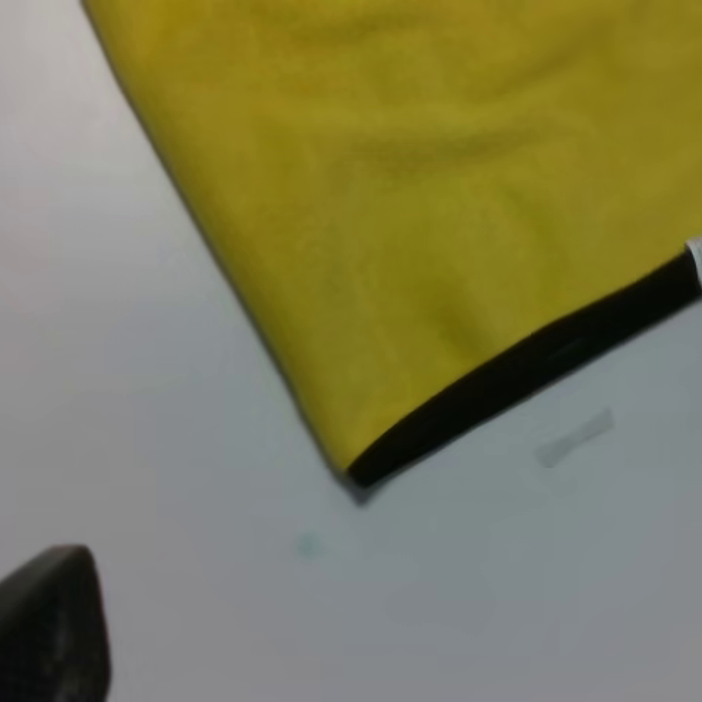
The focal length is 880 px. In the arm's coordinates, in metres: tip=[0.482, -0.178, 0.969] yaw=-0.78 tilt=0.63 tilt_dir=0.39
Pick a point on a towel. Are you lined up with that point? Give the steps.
Towel: pixel (448, 198)
Where the gripper would land if it went straight down: (285, 544)
Error right in the picture ≈ 0.059 m
Error up in the picture ≈ 0.136 m
Picture right, in the arm's axes = (cos(yaw), sin(yaw)) = (cos(-0.78), sin(-0.78)) = (0.711, -0.703)
Picture up, in the arm's axes = (-sin(yaw), cos(yaw)) = (0.703, 0.711)
Move = error right × picture right + error up × picture up = 0.059 × (0.711, -0.703) + 0.136 × (0.703, 0.711) = (0.138, 0.055) m
New position = tip + move = (0.482, -0.178) + (0.138, 0.055) = (0.620, -0.123) m
Distance to move = √(0.138² + 0.055²) = 0.149 m
Lined up (within 0.02 m)? 0.149 ≥ 0.02, so no
